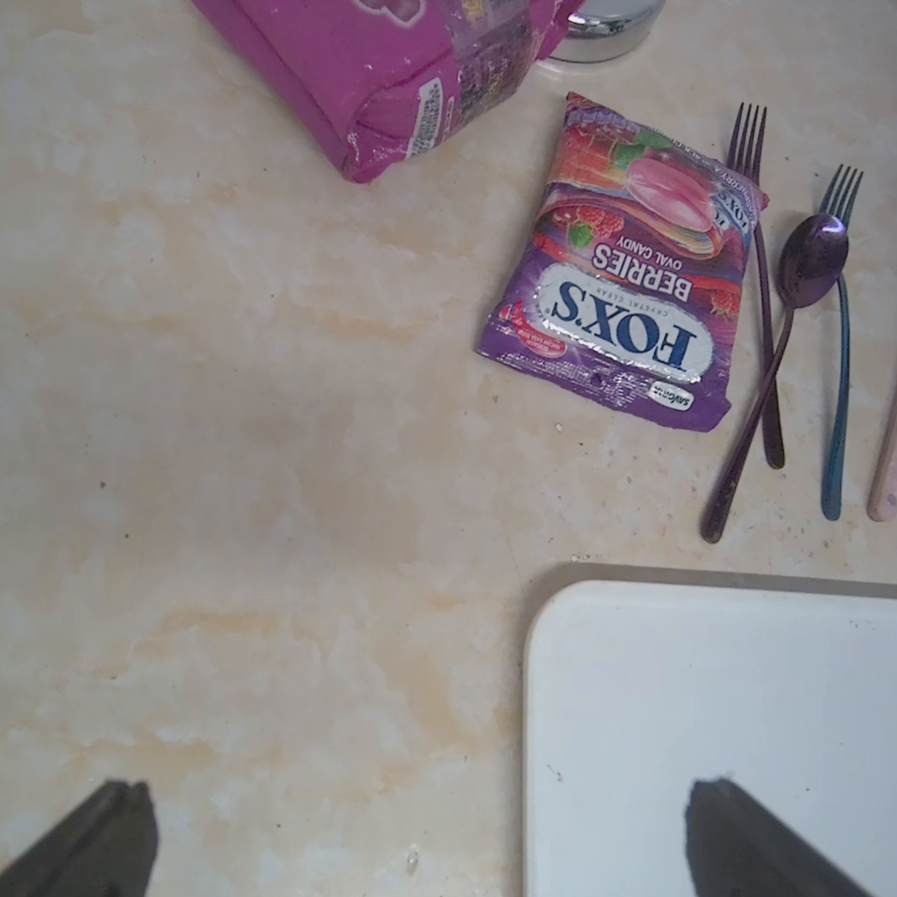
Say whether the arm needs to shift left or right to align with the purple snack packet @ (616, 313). right
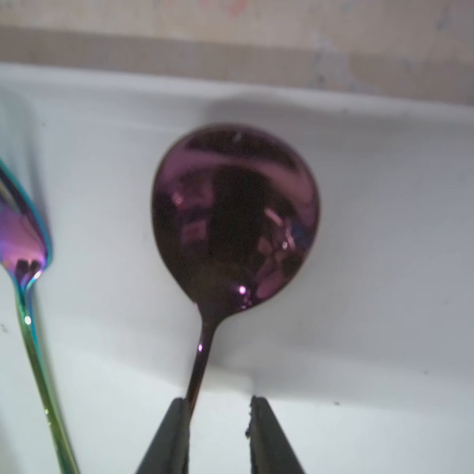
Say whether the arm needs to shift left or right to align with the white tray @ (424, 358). right
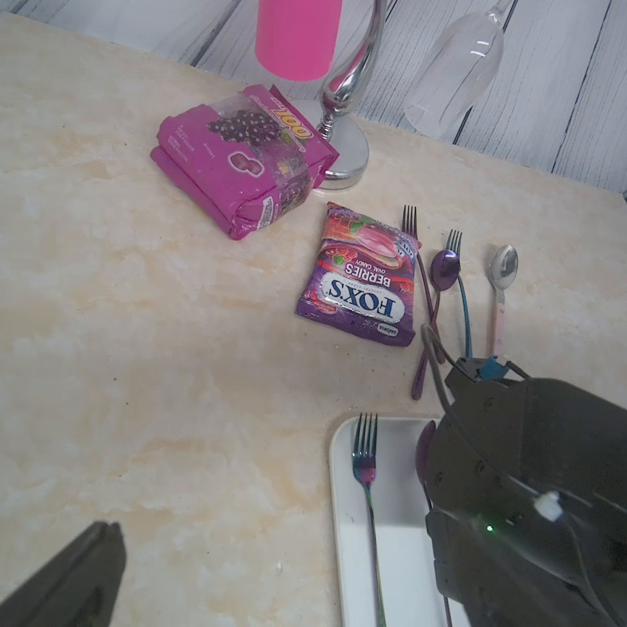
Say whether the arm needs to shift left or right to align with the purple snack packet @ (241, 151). left
